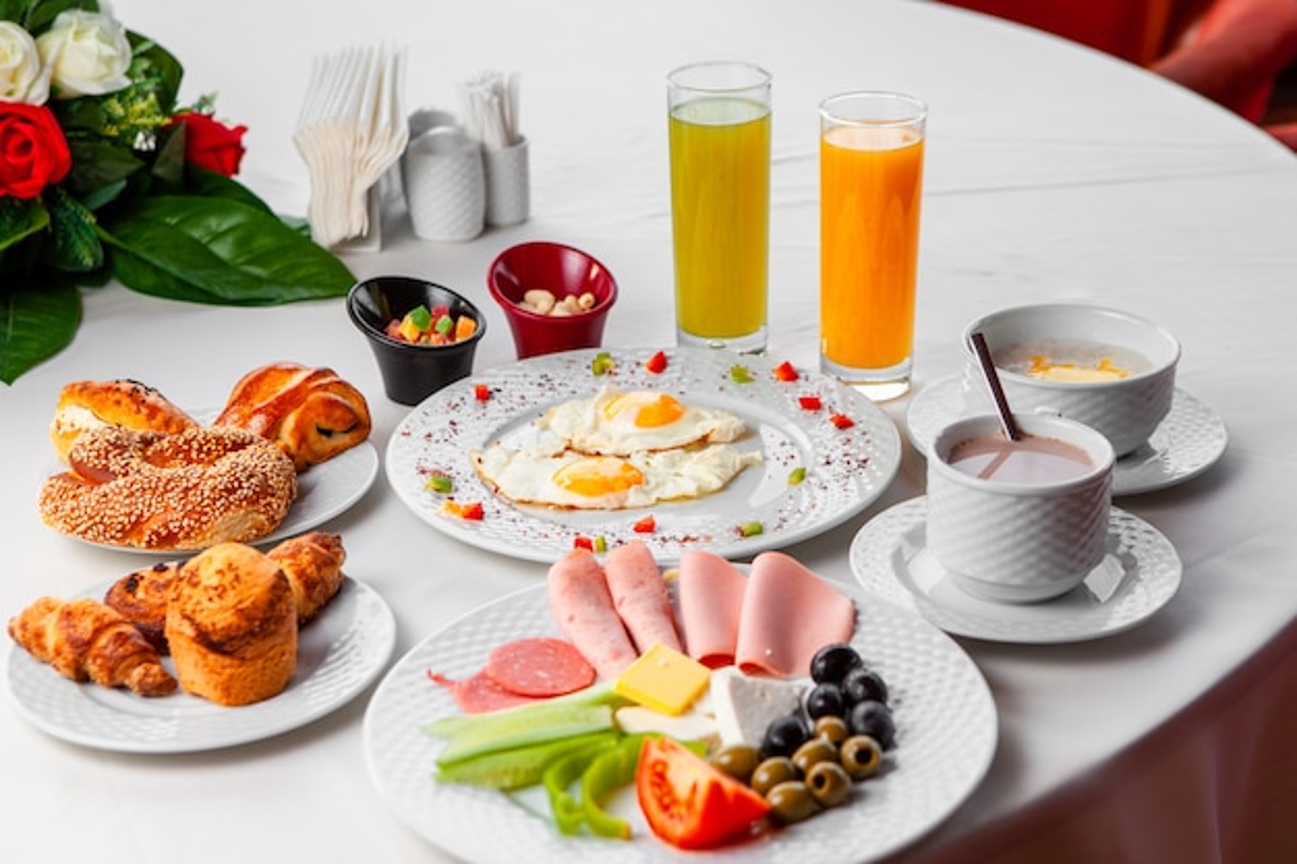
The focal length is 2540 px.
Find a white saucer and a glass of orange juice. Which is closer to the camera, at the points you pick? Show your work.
White saucer: pixel (1014, 622), depth ≈ 118.9 cm
Glass of orange juice: pixel (871, 237), depth ≈ 143.3 cm
Depths: 118.9 < 143.3
Closer: white saucer
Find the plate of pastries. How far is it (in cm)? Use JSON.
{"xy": [208, 463], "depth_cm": 132.3}
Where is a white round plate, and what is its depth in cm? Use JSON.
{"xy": [678, 523], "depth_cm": 129.5}
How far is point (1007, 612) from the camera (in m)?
1.20
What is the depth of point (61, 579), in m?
1.28
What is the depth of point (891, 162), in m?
1.41
